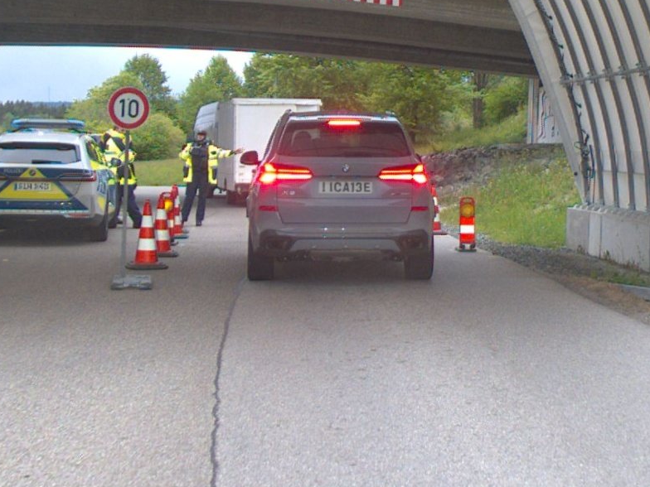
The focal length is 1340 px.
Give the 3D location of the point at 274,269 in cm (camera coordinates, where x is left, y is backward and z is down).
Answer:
(50, -1378, 25)

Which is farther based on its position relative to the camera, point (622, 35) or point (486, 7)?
point (486, 7)

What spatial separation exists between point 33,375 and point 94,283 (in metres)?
5.30

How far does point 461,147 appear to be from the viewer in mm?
52813

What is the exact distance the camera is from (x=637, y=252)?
16763 millimetres

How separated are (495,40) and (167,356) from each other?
113 ft

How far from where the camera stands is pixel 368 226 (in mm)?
13428

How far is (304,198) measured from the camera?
1351 centimetres

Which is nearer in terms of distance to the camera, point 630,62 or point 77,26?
point 630,62

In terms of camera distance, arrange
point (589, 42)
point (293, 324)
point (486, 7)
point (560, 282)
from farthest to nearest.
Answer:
1. point (486, 7)
2. point (589, 42)
3. point (560, 282)
4. point (293, 324)

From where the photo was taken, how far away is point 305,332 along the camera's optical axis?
10632 mm

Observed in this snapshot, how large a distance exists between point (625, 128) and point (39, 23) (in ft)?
69.4

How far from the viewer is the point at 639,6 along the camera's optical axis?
51.6 feet

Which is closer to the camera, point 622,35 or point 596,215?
point 622,35

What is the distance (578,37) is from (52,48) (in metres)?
25.5

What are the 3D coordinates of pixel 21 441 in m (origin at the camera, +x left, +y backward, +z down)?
(1.47, -6.87, 0.92)

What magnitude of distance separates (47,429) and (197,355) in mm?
2373

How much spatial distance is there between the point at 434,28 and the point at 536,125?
39.6 ft

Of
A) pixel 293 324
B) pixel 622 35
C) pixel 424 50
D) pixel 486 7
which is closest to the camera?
pixel 293 324

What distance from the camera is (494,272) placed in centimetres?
1529

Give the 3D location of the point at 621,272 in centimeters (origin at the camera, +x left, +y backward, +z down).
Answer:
(-330, -1475, 33)

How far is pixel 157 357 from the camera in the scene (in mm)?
9387

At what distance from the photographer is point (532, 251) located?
18509mm
